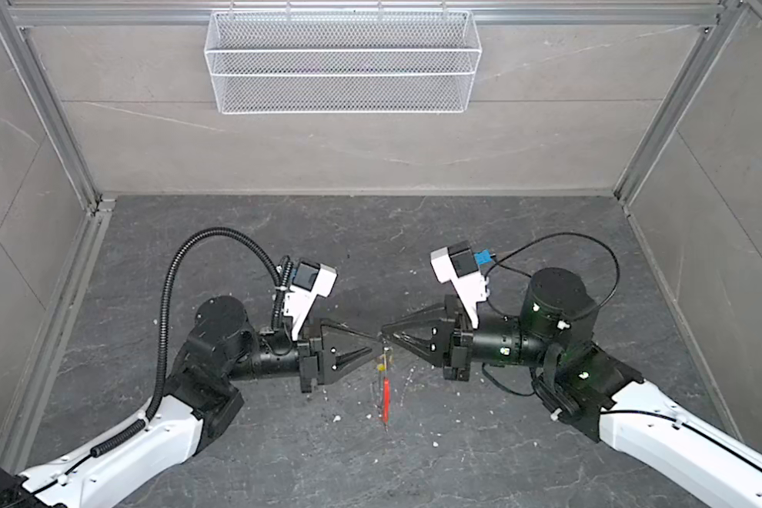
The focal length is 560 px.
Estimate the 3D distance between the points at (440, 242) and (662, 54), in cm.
52.3
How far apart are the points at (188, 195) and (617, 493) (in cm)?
97.4
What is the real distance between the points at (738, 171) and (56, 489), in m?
1.08
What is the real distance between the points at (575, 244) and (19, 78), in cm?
110.8
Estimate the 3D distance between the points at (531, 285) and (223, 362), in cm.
34.2
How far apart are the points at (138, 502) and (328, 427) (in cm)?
30.2
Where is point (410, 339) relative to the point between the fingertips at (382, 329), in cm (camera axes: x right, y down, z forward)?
3.3, 1.2, -0.2
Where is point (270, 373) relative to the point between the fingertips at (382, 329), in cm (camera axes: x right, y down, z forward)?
-13.3, 5.0, -1.4
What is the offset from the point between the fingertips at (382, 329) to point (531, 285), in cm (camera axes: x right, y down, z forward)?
14.7, -5.9, -8.8
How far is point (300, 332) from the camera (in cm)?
65.2
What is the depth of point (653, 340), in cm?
100.6
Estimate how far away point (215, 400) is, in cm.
62.0
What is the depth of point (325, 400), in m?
0.93
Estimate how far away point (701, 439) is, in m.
0.50
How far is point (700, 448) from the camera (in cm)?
49.6
